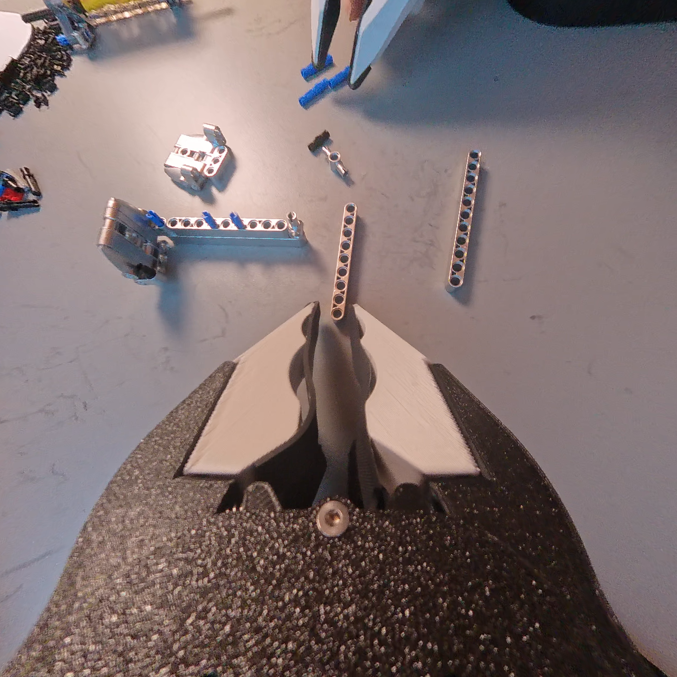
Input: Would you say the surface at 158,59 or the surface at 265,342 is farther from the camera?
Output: the surface at 158,59
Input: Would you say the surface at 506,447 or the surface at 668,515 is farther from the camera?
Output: the surface at 668,515
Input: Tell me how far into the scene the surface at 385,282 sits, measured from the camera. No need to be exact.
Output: ~0.16 m
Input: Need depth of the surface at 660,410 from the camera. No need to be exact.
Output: ~0.13 m
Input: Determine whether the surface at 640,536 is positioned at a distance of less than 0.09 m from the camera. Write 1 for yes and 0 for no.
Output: 0
